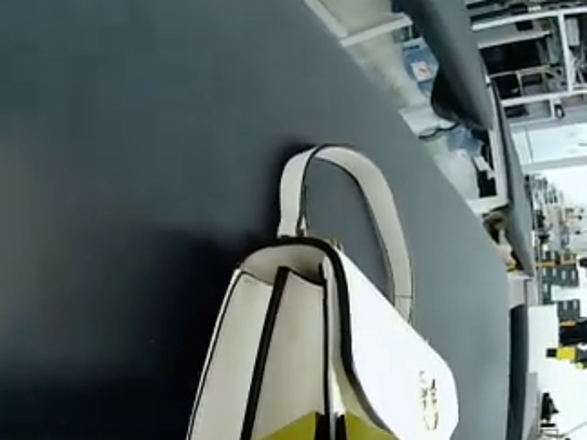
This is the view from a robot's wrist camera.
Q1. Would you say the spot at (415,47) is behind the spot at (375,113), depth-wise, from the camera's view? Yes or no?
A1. yes

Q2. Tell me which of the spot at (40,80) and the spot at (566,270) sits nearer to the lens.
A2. the spot at (40,80)

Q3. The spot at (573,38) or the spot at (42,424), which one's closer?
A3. the spot at (42,424)

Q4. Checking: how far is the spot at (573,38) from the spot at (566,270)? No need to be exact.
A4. ~292 centimeters

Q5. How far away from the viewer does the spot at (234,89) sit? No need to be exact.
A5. ~19 centimeters

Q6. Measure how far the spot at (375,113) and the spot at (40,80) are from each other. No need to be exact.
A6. ~28 centimeters

